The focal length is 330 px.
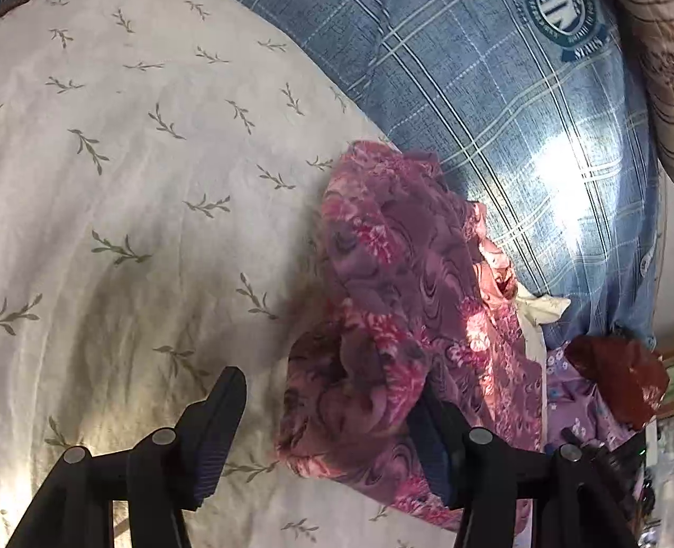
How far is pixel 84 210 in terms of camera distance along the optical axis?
104mm

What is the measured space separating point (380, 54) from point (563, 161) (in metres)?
0.272

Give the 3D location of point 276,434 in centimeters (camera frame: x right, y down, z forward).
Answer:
(-2.9, 7.8, 14.4)

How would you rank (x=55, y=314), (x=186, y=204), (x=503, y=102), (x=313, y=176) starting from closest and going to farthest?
(x=55, y=314) < (x=186, y=204) < (x=313, y=176) < (x=503, y=102)

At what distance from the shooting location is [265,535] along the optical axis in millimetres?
121

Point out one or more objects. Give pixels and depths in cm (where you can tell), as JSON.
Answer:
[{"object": "pink garment", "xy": [392, 313]}, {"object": "blue pillow", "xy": [498, 101], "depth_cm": 29.3}, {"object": "cream sheet", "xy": [101, 207], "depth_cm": 11.0}]

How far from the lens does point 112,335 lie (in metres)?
0.105

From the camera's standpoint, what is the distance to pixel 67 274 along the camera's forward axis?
94 mm

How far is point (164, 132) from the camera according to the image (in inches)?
5.58

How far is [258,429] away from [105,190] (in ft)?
0.428

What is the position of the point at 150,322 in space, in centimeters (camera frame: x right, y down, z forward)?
(-7.7, 1.9, 11.8)

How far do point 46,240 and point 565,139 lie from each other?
490 millimetres

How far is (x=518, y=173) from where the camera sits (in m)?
0.352

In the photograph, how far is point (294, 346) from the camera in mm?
162

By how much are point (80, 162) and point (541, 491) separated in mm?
207

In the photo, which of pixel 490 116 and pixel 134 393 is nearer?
pixel 134 393

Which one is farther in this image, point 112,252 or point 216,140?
point 216,140

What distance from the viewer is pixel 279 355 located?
160mm
